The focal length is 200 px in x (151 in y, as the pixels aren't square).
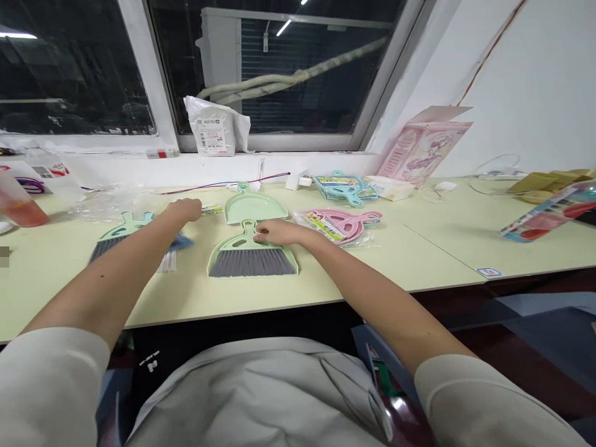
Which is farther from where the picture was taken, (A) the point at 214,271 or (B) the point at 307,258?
(B) the point at 307,258

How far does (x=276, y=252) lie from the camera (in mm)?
421

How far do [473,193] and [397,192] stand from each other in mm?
438

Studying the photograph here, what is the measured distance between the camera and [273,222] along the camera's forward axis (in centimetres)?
40.5

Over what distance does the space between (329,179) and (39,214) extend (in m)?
0.873

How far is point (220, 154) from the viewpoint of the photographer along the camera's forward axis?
0.640 meters

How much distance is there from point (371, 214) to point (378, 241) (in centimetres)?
9.3

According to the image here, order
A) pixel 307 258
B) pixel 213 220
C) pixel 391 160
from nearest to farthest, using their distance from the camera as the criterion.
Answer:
pixel 307 258, pixel 213 220, pixel 391 160

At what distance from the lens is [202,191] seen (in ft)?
2.180

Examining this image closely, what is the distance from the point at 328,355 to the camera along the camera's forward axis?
0.385 m

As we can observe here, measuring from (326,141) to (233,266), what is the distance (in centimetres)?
81.0

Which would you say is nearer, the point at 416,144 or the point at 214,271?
the point at 214,271

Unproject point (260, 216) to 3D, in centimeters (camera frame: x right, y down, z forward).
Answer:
(-10.2, -2.5, 52.2)

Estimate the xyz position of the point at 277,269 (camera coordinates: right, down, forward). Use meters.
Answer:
(-0.042, 0.120, 0.385)

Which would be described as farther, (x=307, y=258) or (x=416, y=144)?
(x=416, y=144)

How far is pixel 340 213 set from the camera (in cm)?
56.0

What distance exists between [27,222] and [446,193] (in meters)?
1.378

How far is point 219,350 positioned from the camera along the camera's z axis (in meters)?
0.327

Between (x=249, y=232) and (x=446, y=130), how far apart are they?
29.84 inches

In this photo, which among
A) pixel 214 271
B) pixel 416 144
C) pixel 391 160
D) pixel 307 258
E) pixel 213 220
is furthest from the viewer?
pixel 391 160

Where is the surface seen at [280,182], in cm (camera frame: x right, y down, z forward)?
(-7.6, -21.8, 80.4)

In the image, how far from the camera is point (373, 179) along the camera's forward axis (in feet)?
2.682

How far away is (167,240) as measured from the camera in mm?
295
